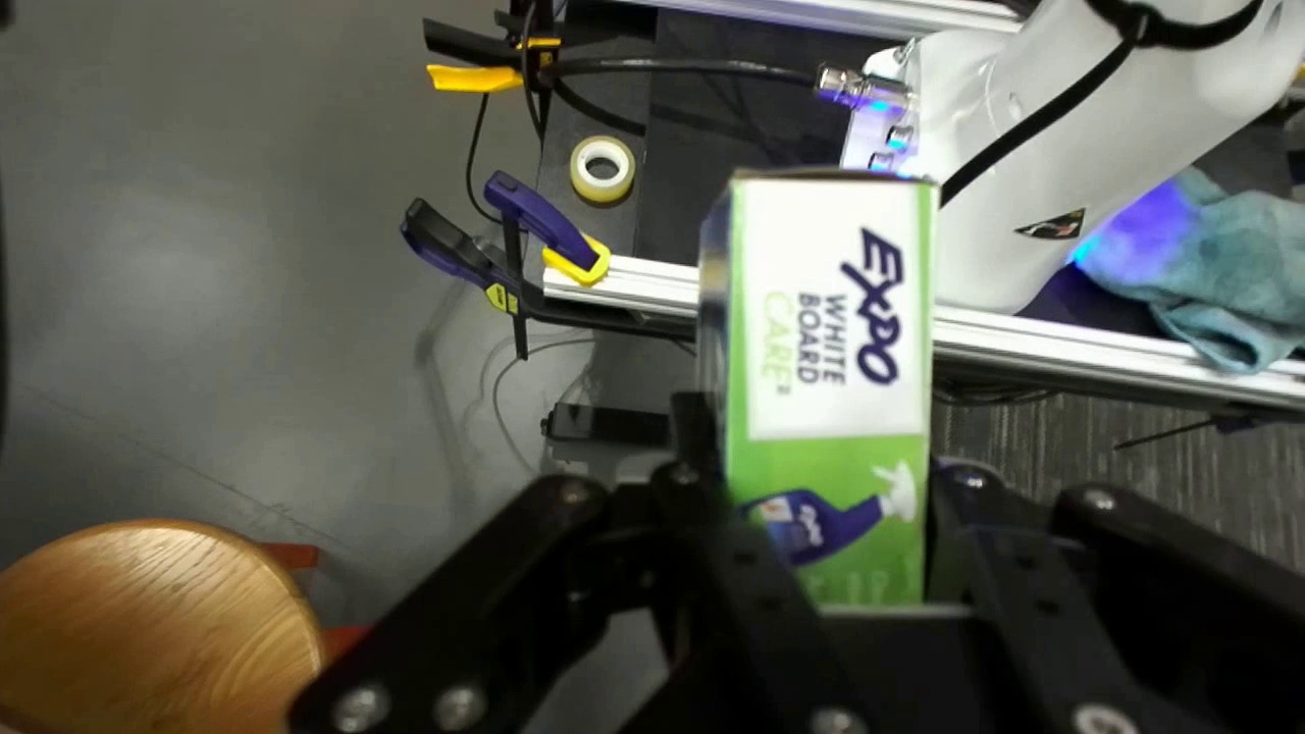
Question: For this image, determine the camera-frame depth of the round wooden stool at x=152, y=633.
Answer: 25.8 in.

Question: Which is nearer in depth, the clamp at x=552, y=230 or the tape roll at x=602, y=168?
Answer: The clamp.

